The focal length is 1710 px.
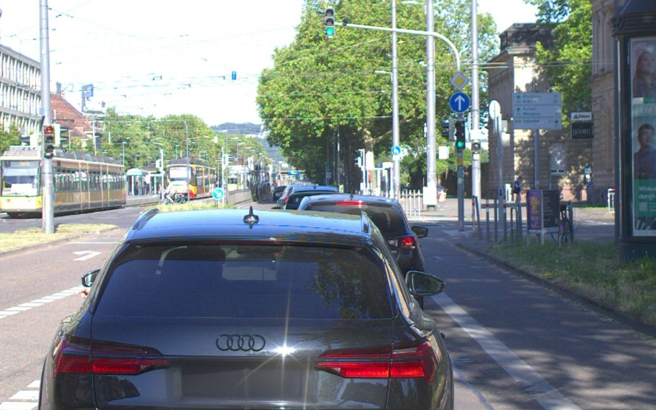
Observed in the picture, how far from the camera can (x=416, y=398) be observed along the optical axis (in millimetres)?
6919

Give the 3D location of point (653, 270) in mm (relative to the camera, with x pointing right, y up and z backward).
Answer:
(5005, -1004, -26426)

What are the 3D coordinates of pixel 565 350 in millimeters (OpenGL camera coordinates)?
(2328, -1416, -16772)

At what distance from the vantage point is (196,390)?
6.96 metres

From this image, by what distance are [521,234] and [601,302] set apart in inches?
646

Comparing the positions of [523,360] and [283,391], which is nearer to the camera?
[283,391]

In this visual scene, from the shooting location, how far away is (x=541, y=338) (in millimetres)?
17970

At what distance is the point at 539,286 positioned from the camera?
26.7m

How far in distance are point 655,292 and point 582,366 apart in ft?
25.0

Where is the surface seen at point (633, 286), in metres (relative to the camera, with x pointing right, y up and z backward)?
(4.15, -1.11, -23.32)

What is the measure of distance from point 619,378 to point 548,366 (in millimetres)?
1060

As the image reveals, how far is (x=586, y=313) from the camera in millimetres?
21624

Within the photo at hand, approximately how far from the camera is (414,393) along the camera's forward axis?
6847 millimetres

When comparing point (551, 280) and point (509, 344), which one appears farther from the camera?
point (551, 280)

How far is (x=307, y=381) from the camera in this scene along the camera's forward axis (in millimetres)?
6919

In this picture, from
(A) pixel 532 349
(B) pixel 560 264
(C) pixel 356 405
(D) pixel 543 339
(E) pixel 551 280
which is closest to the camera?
(C) pixel 356 405

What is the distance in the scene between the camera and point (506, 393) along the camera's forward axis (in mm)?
13424

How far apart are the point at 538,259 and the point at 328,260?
80.6 feet

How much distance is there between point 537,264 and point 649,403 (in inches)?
687

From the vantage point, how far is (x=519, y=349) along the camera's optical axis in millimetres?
16750

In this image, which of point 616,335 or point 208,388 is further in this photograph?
point 616,335

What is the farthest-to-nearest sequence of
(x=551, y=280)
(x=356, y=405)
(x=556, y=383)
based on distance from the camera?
(x=551, y=280)
(x=556, y=383)
(x=356, y=405)

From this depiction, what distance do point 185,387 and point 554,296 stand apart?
1821 cm
